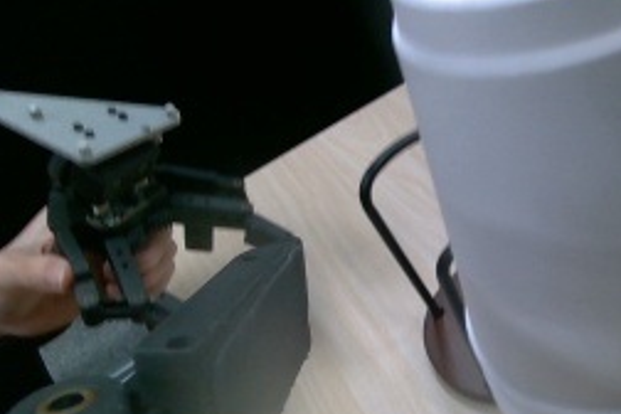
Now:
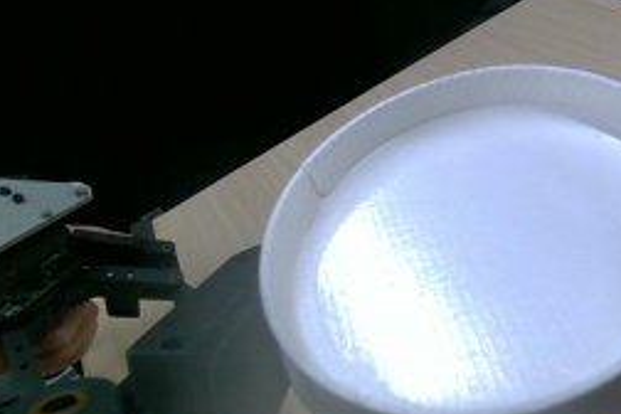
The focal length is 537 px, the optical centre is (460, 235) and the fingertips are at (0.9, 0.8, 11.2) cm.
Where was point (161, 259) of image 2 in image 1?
[232, 192]
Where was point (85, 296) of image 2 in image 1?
[169, 220]
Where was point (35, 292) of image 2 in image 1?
[131, 208]
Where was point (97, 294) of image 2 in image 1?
[179, 220]
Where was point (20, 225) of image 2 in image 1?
[126, 136]
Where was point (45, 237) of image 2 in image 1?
[142, 153]
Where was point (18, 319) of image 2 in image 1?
[119, 230]
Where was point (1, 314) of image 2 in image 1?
[105, 223]
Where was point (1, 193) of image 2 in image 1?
[109, 112]
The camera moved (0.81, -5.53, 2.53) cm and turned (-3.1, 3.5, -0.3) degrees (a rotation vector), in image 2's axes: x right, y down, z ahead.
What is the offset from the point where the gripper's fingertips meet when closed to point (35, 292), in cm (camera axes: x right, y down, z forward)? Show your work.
Same point in image 1: (131, 208)
Lens distortion: small
With the camera's turn undone = (131, 208) rotated by (3.1, -3.5, 0.3) degrees = (83, 175)
Parallax in y = 175 − 292 = -117 px
Pixels from centre = 175 − 235 = -60 px
Depth = (focal length × move down − pixels from centre × move ahead) ÷ parallax = (537 × (-5.53) − (-60) × 2.53) ÷ (-117) = (-2969.61 − (-151.8)) ÷ (-117) = -2817.81 ÷ (-117) = 24.1 cm
Right of the camera ≈ -19.3 cm
Down from the camera ≈ 2.6 cm
Offset = (right, down, depth) − fingertips = (-19.3, 2.6, 24.1) − (0.9, 0.8, 11.2) = (-20.2, 1.8, 12.9) cm
Between the fingers? no
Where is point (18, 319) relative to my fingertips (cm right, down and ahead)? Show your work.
Same point in image 1: (119, 230)
Lens distortion: small
With the camera's turn undone = (119, 230) rotated by (3.1, -3.5, 0.3) degrees = (70, 198)
Parallax in y = 198 − 319 = -121 px
Pixels from centre = 198 − 235 = -37 px
Depth = (focal length × move down − pixels from centre × move ahead) ÷ parallax = (537 × (-5.53) − (-37) × 2.53) ÷ (-121) = (-2969.61 − (-93.61)) ÷ (-121) = -2876 ÷ (-121) = 23.8 cm
Right of the camera ≈ -19.9 cm
Down from the camera ≈ 3.8 cm
Offset = (right, down, depth) − fingertips = (-19.9, 3.8, 23.8) − (0.9, 0.8, 11.2) = (-20.8, 3.0, 12.6) cm
Between the fingers? no
